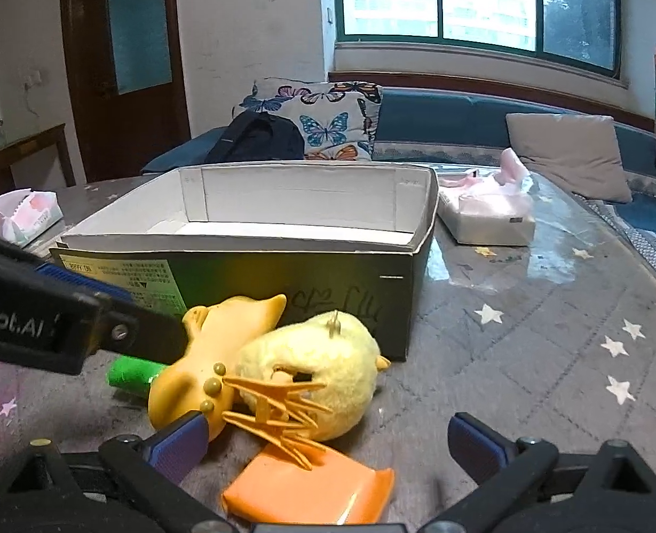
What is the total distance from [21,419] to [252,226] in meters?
0.295

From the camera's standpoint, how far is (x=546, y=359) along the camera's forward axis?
0.225 m

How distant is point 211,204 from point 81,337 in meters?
0.367

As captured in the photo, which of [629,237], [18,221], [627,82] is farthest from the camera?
[627,82]

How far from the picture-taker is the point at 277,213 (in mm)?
411

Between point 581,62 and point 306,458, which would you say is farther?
point 581,62

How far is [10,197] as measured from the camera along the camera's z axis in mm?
454

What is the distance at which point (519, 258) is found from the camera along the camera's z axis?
0.343 meters

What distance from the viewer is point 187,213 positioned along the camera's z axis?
0.438m

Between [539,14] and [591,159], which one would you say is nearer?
[591,159]

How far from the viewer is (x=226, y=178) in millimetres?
409

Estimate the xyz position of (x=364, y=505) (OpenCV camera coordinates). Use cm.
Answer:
(1.4, 8.8, 12.9)

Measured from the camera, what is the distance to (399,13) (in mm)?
2210

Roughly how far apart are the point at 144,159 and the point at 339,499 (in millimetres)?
2615

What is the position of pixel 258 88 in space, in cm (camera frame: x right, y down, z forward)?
(-32.7, -86.1, 175.0)

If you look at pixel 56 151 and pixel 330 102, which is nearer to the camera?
pixel 330 102

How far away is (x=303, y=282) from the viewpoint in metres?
0.215

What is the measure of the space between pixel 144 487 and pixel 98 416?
0.567 ft

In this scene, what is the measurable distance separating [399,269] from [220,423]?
0.116m

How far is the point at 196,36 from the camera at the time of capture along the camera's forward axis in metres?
1.804

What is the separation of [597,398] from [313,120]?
1599 millimetres

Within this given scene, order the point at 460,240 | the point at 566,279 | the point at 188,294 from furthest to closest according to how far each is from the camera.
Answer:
1. the point at 460,240
2. the point at 566,279
3. the point at 188,294

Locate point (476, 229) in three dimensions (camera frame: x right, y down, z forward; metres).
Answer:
(0.140, -0.038, 0.358)
